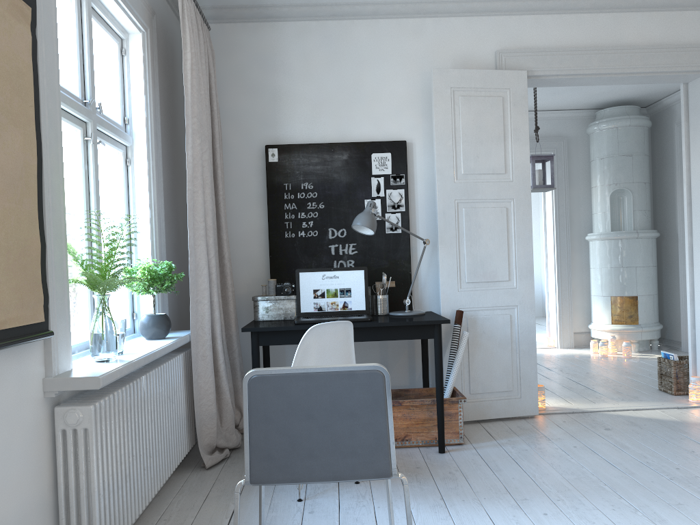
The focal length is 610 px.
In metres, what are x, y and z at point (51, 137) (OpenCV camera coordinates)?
(-1.01, -0.46, 2.06)

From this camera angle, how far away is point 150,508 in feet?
9.12

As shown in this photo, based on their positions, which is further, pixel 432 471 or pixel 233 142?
pixel 233 142

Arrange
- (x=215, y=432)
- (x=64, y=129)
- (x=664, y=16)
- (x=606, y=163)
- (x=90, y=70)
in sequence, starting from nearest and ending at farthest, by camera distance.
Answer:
(x=64, y=129) < (x=90, y=70) < (x=215, y=432) < (x=664, y=16) < (x=606, y=163)

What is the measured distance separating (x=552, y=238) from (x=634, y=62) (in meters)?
3.32

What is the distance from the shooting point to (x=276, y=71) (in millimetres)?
4104

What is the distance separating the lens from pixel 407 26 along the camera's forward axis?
4.13 metres

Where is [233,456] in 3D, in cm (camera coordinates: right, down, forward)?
(-67, 106, 351)

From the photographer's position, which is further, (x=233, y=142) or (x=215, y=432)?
(x=233, y=142)

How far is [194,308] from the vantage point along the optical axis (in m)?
3.25

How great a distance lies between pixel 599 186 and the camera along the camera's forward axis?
6865 mm

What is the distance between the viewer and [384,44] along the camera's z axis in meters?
4.12

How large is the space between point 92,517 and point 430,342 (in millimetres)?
2587

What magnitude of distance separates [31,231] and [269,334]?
170cm

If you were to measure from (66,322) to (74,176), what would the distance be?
758 mm

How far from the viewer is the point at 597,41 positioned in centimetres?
417

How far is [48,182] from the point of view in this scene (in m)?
2.03

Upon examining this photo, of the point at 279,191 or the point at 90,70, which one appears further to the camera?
the point at 279,191

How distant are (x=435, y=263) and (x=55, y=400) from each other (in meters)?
2.67

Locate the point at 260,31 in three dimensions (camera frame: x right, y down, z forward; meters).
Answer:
(-0.60, -1.64, 4.10)

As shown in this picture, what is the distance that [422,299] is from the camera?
4151 millimetres

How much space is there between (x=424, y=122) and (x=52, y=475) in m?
3.10

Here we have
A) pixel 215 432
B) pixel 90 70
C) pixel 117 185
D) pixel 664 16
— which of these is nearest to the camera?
pixel 90 70
